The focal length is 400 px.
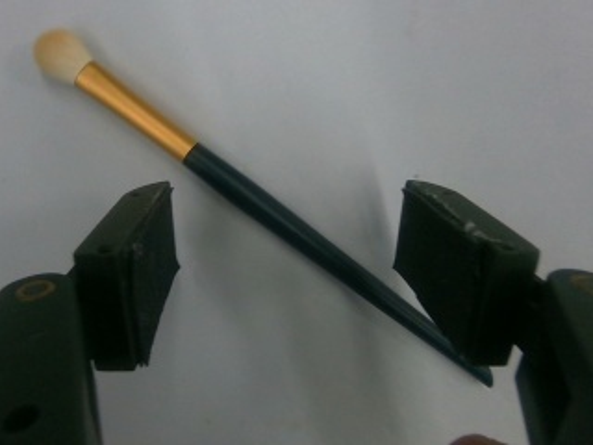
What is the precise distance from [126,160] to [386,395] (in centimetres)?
10.3

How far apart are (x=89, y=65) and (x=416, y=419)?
13.9cm

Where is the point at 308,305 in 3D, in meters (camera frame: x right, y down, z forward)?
(0.003, 0.024, 0.119)

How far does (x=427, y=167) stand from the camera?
121 millimetres

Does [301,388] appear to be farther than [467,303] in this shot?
Yes

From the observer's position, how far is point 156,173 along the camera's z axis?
11.0 cm

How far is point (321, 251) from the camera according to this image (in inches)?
4.49

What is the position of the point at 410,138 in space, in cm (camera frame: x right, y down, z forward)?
(3.2, -2.4, 11.9)

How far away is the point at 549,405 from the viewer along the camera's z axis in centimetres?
6.5

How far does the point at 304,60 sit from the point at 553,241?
0.091 meters

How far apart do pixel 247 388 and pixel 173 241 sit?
0.163 ft

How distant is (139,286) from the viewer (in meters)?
0.070

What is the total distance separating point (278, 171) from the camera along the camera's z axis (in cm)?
11.5

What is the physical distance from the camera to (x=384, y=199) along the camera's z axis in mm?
120

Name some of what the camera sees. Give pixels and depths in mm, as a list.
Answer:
- brush (238,186): 108 mm

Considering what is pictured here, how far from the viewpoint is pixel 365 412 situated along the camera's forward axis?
0.123 meters

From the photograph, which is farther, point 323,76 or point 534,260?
point 323,76
